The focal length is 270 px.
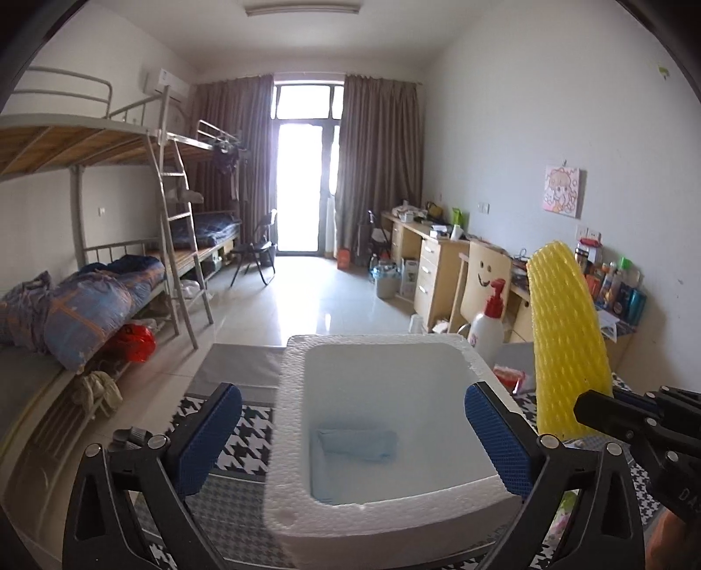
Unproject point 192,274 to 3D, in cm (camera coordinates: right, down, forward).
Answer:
(-159.2, -30.7, 234.7)

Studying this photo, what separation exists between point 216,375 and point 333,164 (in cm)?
367.6

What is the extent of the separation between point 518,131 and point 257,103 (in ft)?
10.61

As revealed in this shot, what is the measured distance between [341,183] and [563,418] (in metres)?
3.73

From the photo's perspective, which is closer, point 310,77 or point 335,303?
point 335,303

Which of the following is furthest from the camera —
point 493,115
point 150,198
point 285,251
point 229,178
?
point 285,251

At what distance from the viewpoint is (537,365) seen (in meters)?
0.13

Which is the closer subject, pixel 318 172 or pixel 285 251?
pixel 318 172

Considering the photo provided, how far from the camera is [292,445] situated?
136mm

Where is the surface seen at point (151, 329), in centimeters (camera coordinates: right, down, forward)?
(-148.9, 17.8, 159.3)

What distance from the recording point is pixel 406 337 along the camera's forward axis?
0.828 feet

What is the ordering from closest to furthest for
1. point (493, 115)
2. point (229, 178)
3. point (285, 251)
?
point (493, 115), point (229, 178), point (285, 251)

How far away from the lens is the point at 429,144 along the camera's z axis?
306.2 centimetres

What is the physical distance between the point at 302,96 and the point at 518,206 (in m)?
3.27

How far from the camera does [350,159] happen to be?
3.29 m

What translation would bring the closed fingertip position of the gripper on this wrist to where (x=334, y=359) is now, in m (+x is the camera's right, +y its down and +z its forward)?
(-0.016, 0.013, 0.106)

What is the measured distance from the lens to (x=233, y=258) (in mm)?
3220

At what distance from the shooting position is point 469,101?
6.424ft

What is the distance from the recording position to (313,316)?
2267 mm

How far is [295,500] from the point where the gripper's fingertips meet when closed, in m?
0.07

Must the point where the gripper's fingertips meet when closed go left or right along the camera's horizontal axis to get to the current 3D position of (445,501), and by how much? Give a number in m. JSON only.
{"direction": "right", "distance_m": 0.047}

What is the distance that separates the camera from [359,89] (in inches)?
112.44

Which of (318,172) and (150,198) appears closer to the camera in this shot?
(150,198)

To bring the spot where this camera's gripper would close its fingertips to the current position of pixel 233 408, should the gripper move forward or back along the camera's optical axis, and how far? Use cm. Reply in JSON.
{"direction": "back", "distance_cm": 3.4}

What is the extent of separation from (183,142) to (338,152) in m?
2.24

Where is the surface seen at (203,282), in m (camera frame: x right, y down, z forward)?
(-1.162, -0.178, 1.866)

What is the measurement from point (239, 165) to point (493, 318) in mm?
3564
